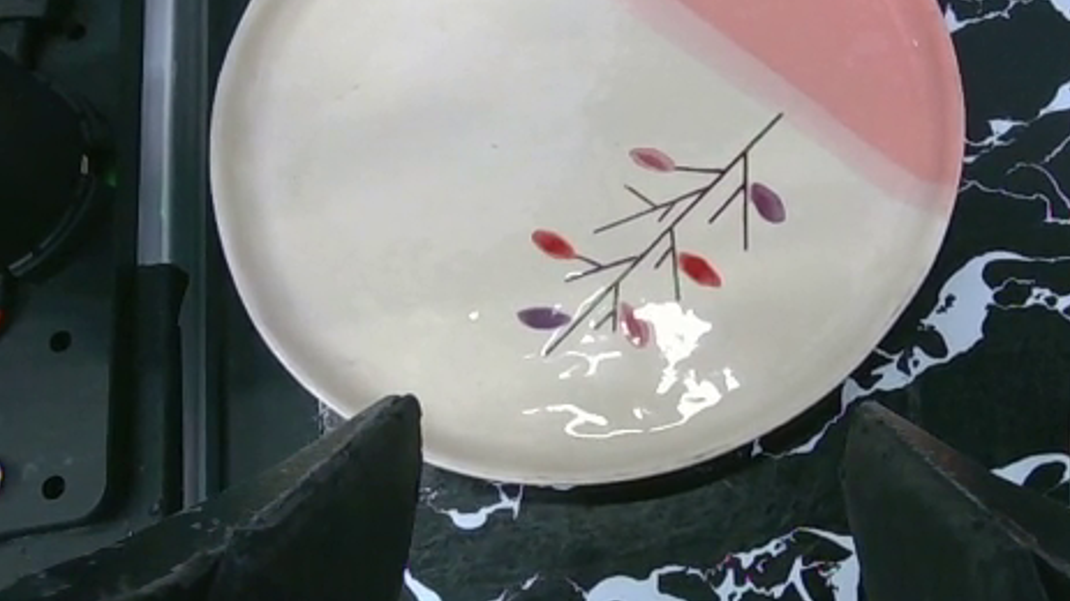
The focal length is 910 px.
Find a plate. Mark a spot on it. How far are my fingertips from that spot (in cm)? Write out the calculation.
Where the fingertips would meet: pixel (622, 424), depth ~ 14.9 cm
Plate: pixel (590, 112), depth ~ 25.8 cm
Ahead = object depth - fingertip depth = 25.8 - 14.9 = 10.9 cm
Right of the fingertips ~ -1.0 cm
Down from the fingertips ~ -7.4 cm
Straight-line distance = sqrt(ahead**2 + right**2 + down**2) = sqrt(10.9**2 + (-1.0)**2 + (-7.4)**2) = 13.2 cm
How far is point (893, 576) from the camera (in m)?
0.120
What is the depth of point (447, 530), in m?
0.234
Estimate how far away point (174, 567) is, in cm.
8.2
